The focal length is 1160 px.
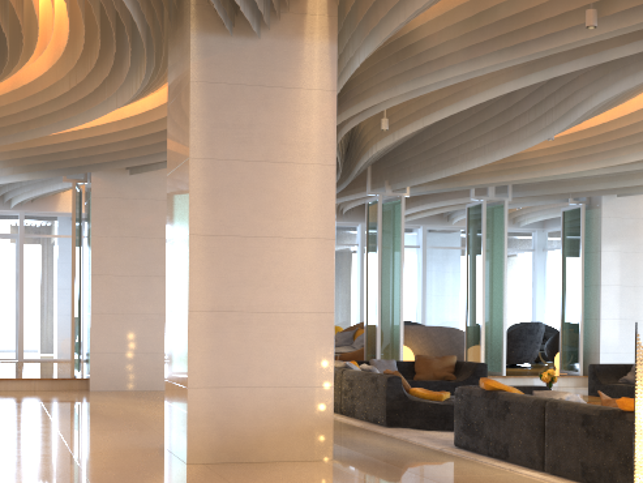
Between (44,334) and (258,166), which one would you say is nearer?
(258,166)

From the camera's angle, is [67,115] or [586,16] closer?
[586,16]

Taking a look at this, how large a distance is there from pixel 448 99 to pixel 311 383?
181 inches

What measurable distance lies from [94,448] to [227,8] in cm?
411

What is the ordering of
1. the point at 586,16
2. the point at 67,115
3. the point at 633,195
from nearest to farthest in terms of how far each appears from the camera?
the point at 586,16, the point at 67,115, the point at 633,195

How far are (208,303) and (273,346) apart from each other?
0.66 metres

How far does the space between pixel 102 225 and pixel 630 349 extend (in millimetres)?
9858

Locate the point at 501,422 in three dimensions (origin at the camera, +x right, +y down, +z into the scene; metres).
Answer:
(1.51, 1.52, 9.63)

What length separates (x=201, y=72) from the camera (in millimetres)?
9595

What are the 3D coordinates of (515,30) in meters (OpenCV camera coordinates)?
(1.68, -1.81, 10.13)

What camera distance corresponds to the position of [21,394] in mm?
17560

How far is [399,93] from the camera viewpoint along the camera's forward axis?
11966 millimetres

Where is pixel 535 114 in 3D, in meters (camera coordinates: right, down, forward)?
(2.61, -1.54, 14.24)

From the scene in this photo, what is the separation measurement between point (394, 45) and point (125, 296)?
8680 millimetres

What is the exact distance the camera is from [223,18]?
9161mm

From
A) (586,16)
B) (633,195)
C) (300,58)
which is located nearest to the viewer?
(586,16)

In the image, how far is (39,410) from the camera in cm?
1465

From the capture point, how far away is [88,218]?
63.3 ft

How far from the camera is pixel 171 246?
1037 centimetres

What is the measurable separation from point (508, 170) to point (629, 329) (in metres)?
4.50

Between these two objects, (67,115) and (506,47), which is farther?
(67,115)

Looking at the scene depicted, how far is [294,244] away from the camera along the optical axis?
31.9ft

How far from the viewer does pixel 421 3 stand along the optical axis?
8.65 metres
